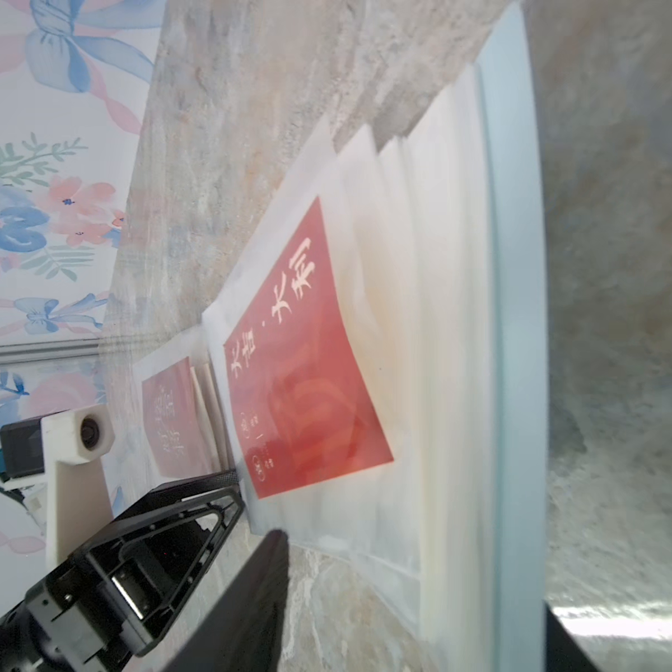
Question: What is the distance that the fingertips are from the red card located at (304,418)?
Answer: 113 mm

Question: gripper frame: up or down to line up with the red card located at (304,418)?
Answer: down

